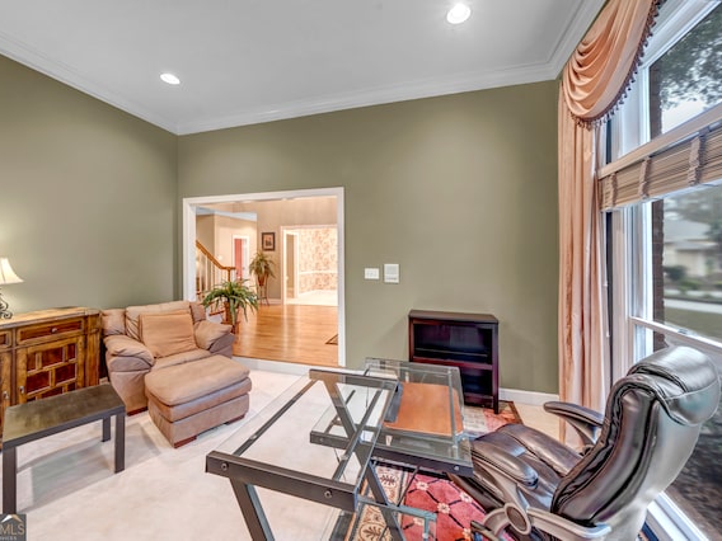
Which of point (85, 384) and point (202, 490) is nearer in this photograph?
point (202, 490)

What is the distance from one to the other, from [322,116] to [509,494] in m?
3.66

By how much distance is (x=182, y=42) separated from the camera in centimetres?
243

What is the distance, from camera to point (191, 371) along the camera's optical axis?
2.46 metres

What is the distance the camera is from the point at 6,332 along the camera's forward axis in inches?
81.9

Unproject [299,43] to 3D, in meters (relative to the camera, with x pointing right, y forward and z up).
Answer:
(-0.53, 2.47, 1.94)

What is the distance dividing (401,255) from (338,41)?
204 centimetres

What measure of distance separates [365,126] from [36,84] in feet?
10.2

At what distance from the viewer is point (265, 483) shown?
3.36 ft

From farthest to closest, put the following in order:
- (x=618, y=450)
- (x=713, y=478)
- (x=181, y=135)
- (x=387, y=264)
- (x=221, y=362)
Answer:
(x=181, y=135), (x=387, y=264), (x=221, y=362), (x=713, y=478), (x=618, y=450)

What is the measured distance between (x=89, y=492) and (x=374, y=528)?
174 centimetres

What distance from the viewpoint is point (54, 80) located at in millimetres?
2701

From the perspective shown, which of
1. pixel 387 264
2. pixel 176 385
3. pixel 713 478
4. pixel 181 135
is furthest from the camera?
pixel 181 135

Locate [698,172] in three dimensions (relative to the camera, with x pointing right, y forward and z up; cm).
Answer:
(143, 129, 42)

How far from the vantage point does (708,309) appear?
139 cm

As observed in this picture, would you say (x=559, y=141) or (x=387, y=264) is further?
(x=387, y=264)

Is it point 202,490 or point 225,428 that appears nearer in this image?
point 202,490

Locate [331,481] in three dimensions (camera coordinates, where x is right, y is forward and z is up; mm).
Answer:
(-103, 984, -717)

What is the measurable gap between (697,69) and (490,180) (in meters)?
1.57

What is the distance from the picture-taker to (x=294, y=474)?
1.01m

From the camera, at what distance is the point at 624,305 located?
1957 millimetres

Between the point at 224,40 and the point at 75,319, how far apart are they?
2765mm

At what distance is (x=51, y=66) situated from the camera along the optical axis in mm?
2624
